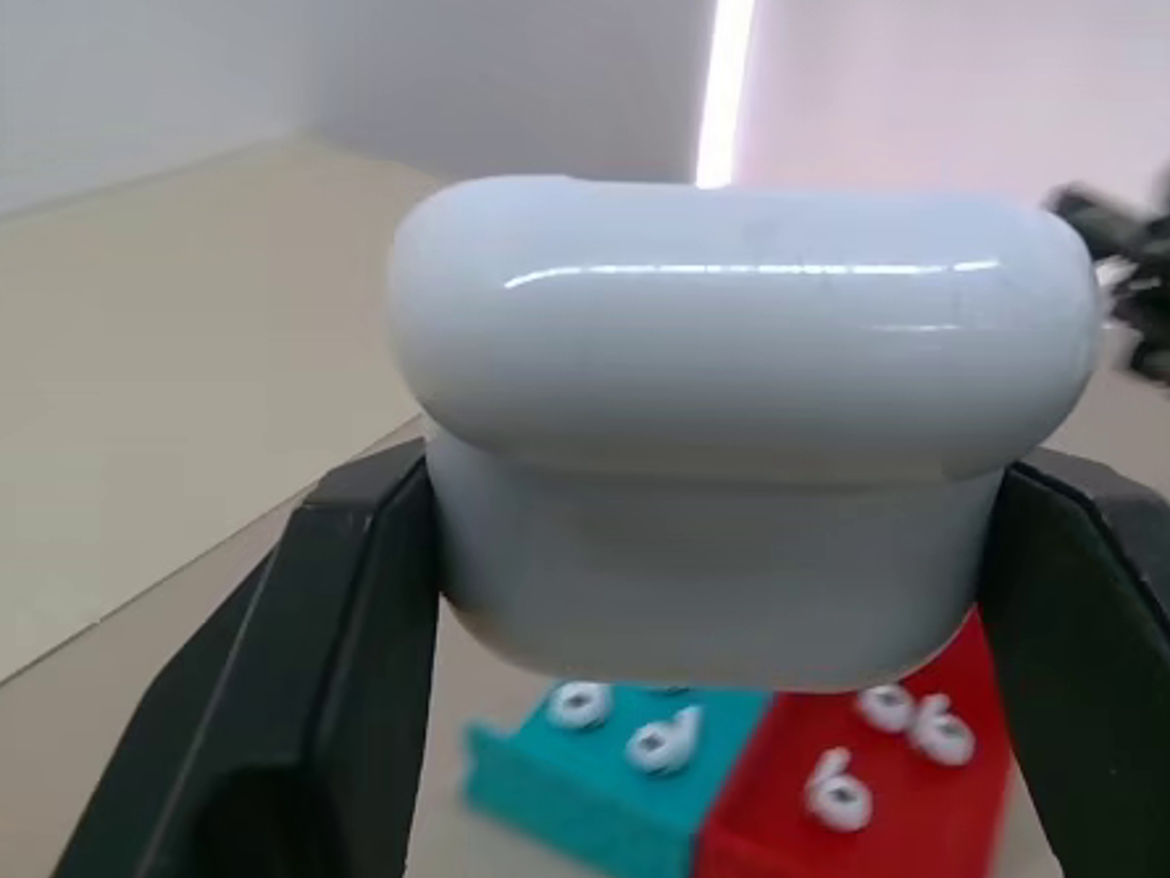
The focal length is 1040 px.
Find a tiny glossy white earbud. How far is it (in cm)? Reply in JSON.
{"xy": [834, 795], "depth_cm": 30.2}
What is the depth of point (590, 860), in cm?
28.3
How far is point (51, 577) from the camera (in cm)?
37.0
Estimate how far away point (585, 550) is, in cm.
8.9
